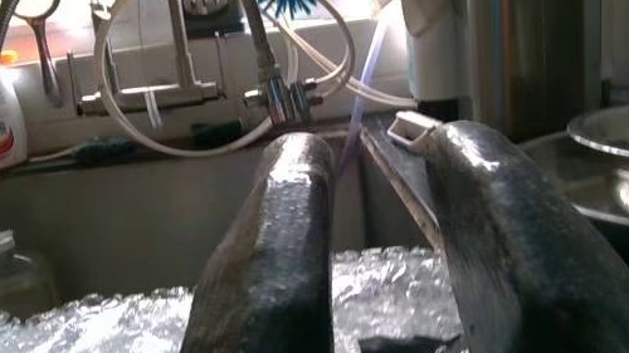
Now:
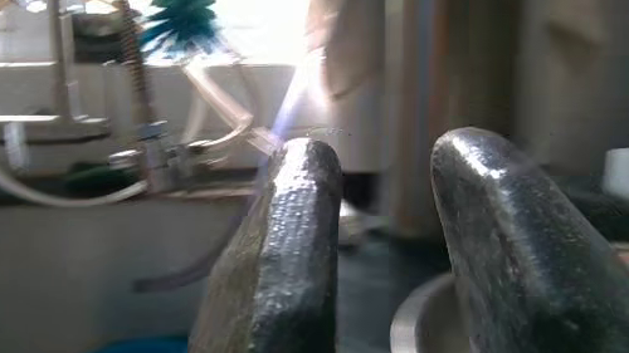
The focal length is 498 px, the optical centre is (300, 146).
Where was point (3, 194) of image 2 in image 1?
[143, 152]
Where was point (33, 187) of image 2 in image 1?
[165, 145]
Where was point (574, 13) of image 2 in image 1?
out of view
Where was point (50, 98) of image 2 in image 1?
[172, 70]
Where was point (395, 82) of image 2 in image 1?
[469, 11]
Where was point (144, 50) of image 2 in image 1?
[259, 8]
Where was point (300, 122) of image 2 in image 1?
[382, 70]
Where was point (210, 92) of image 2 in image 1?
[307, 45]
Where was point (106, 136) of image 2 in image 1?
[219, 97]
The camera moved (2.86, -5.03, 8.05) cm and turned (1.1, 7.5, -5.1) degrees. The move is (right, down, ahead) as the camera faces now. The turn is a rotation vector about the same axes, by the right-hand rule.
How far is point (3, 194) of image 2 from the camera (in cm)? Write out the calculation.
Same point in image 1: (143, 152)
Lens distortion: small
Corrected for the turn = (143, 152) rotated by (-1.1, -7.5, 5.1) degrees = (68, 144)
Shift in x = 68 - 3 = 65 px
Pixels from centre = 68 - 300 = -232 px
Depth = (focal length · move right - pixels from centre · move ahead) / shift = (498 · 2.86 - (-232) · 8.05) / 65 = (1424.28 - (-1867.6)) / 65 = 3291.88 / 65 = 50.6 cm
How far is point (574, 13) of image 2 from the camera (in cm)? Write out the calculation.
Same point in image 1: out of view, so can't triangulate
Depth ≈ 43.6 cm
